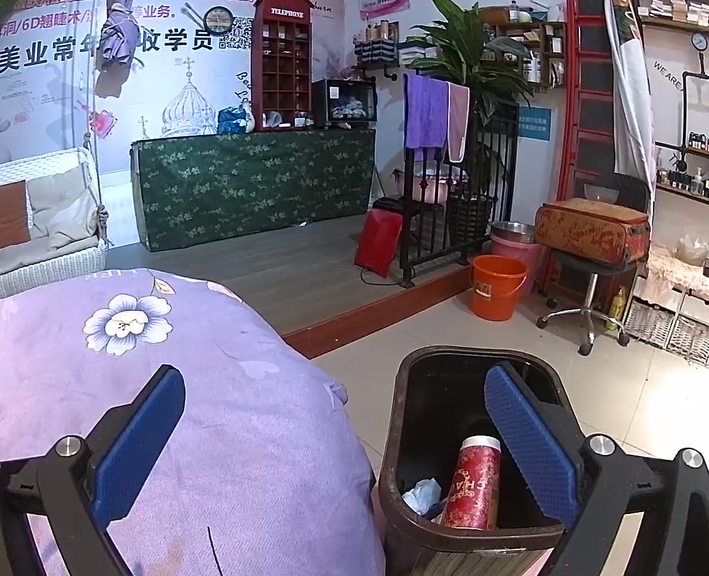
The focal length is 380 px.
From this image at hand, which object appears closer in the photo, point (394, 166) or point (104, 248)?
point (104, 248)

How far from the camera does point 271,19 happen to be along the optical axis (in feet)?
7.826

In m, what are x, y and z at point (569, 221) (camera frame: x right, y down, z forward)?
(0.941, -0.274, 1.425)

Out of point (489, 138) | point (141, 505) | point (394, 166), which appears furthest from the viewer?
point (394, 166)

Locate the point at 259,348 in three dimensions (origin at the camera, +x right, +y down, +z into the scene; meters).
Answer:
(-0.105, 0.068, 0.403)

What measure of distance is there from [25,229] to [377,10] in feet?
10.171

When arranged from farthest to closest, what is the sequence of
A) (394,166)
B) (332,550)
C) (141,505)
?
1. (394,166)
2. (332,550)
3. (141,505)

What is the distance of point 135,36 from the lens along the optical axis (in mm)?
1698

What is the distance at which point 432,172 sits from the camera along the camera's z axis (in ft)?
5.605

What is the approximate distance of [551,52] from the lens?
1.633m

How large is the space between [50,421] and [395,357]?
134.4 centimetres

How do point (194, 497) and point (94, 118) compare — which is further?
point (94, 118)

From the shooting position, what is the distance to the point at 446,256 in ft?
6.970

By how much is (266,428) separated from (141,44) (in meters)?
2.905

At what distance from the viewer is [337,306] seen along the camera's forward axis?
1623mm

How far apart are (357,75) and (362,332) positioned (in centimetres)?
242.0

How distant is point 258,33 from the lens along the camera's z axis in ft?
7.927

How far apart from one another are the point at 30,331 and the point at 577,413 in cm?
152.2

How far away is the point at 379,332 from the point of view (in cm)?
170.0

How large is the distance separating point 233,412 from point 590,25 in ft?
7.604

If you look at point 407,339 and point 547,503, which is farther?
point 407,339

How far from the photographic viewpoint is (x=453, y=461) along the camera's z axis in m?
0.545

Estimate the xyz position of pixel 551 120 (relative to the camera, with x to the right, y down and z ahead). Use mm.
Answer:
(1220, -998, 1891)
